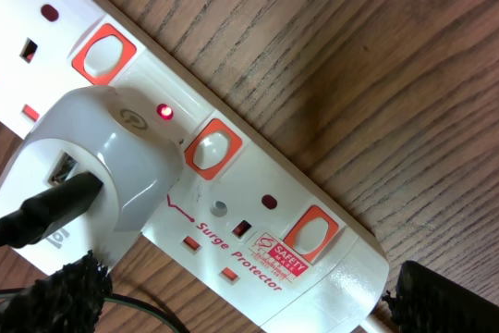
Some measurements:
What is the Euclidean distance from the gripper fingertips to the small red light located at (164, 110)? About 6.8 cm straight-line.
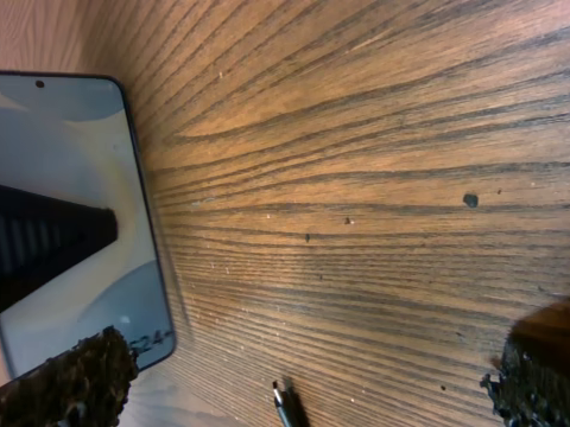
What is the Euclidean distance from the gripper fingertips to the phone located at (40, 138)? About 17.0 cm straight-line.
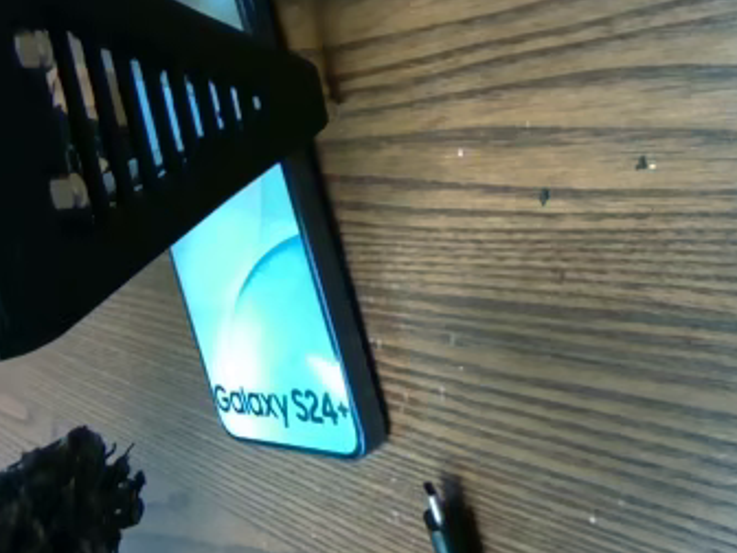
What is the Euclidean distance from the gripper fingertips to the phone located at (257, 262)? About 10.6 cm straight-line.
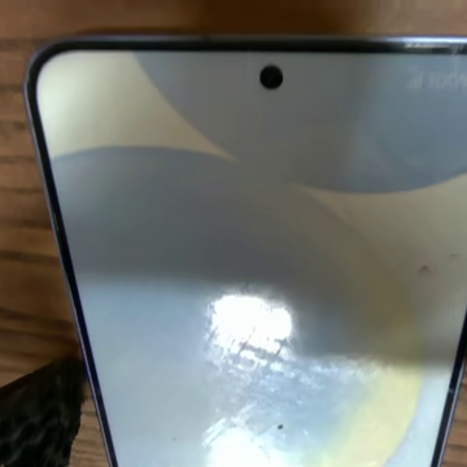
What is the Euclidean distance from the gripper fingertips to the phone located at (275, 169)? About 5.0 cm straight-line.
